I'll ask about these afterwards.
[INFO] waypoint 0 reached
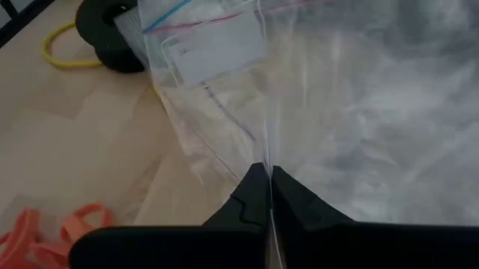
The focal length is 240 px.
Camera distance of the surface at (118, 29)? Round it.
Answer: About 20 cm.
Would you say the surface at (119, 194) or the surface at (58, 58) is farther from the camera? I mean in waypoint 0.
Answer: The surface at (58, 58).
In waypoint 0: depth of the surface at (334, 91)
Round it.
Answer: About 19 cm.
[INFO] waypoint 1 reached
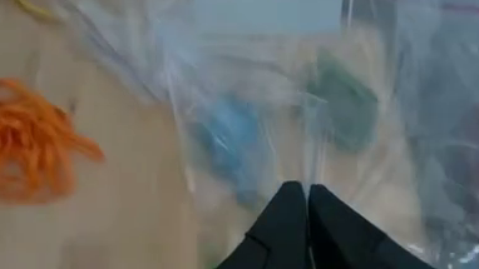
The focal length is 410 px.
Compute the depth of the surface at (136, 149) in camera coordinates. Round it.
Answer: About 43 cm.
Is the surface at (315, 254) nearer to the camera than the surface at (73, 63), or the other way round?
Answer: The surface at (315, 254).
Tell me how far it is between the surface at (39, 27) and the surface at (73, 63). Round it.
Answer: About 5 cm.
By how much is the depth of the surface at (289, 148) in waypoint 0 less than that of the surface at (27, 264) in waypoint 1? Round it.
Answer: 19 cm.
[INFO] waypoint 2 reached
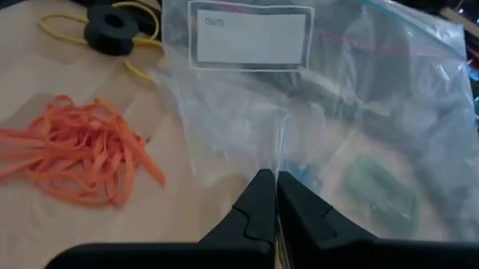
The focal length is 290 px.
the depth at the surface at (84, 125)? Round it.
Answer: About 27 cm.
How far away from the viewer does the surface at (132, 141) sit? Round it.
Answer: About 29 cm.
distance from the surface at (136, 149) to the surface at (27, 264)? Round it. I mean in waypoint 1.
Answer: About 14 cm.
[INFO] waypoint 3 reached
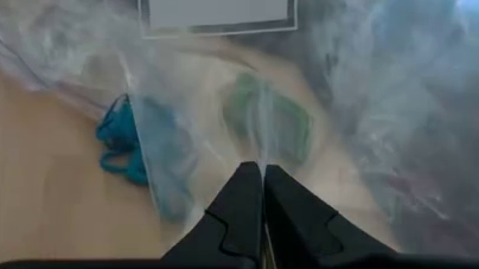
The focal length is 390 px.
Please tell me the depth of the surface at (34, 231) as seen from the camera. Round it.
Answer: About 25 cm.
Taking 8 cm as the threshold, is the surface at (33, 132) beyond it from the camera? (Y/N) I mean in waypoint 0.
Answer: Y.
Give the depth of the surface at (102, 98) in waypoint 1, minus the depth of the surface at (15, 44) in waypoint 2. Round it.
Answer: 9 cm.
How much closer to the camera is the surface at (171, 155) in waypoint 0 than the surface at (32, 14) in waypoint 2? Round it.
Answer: 23 cm.
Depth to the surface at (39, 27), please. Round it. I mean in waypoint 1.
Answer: About 44 cm.
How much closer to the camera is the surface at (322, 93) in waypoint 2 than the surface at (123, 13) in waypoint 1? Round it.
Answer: 36 cm.
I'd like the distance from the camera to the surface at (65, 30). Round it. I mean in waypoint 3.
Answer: About 40 cm.
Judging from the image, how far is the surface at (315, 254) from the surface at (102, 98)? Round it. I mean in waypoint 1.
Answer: About 39 cm.
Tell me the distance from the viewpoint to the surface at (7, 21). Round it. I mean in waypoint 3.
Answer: About 37 cm.
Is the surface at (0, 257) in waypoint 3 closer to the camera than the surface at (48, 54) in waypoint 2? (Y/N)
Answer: Y.
